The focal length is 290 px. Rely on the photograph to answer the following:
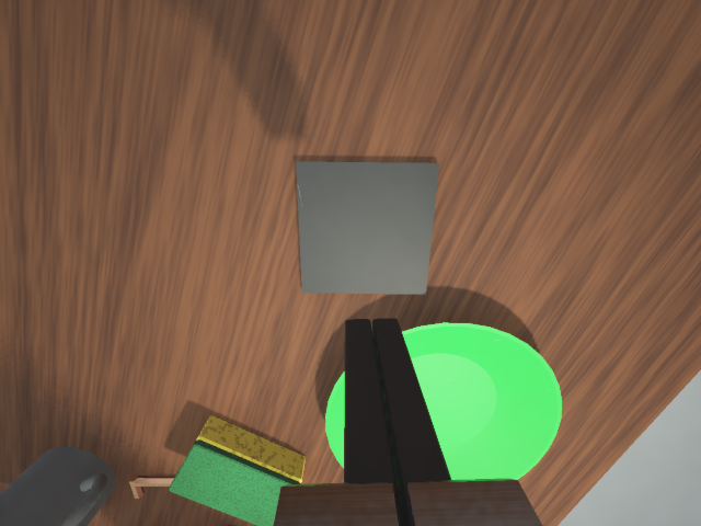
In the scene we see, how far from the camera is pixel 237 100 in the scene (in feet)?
0.59

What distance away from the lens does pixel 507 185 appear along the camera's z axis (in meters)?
0.20

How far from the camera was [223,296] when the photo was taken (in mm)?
225

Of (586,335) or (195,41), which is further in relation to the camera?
(586,335)

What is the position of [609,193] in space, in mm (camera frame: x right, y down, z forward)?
(177, -47, 196)

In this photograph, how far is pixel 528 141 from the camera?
0.19 meters

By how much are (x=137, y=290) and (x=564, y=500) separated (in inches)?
17.58

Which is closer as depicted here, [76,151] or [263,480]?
[76,151]

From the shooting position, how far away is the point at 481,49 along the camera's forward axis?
0.561 feet

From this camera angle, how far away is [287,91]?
17.9 cm

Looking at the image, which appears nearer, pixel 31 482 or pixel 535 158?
pixel 535 158

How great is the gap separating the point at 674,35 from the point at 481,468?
13.28 inches

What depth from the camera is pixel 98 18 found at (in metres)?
0.17

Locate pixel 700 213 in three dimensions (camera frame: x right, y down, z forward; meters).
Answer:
(0.243, -0.035, 0.199)

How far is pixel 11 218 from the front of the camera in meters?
0.21

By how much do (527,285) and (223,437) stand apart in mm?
280

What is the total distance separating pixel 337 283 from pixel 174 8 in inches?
7.61
